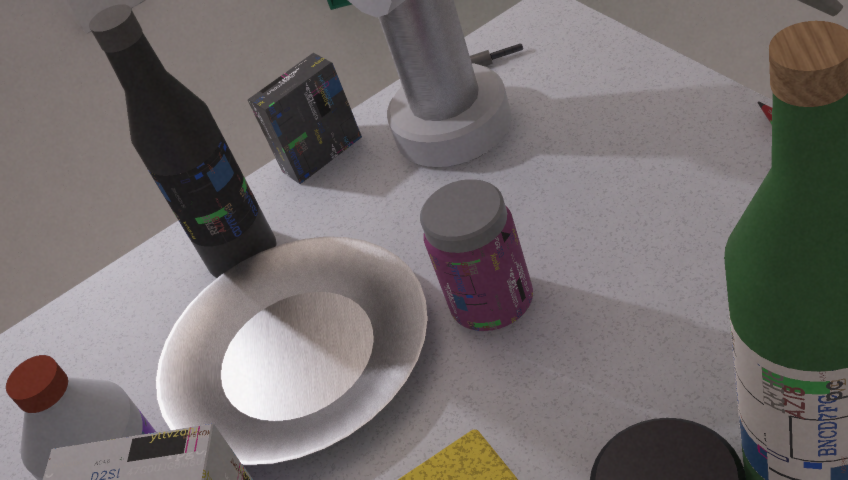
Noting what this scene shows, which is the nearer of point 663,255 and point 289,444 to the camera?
point 289,444

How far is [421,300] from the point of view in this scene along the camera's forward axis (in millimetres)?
743

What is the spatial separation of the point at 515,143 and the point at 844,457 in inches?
16.24

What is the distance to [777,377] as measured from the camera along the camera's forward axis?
0.484 m

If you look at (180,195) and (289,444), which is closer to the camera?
(289,444)

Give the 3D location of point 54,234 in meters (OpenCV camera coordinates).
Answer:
(-0.730, -0.011, 2.087)

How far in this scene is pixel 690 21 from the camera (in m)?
2.025

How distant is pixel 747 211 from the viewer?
46.2 cm

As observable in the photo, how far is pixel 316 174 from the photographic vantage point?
90.1cm

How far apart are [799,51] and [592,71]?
51.6cm

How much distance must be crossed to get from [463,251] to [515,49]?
1.061 ft

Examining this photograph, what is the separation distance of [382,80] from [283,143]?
131.4 cm

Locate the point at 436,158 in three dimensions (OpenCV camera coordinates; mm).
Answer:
(10, -66, 853)

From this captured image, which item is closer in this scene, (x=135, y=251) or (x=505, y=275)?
(x=505, y=275)

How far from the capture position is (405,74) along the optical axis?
0.828 meters

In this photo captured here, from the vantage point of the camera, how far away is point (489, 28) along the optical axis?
98.4cm

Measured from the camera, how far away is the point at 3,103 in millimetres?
2494
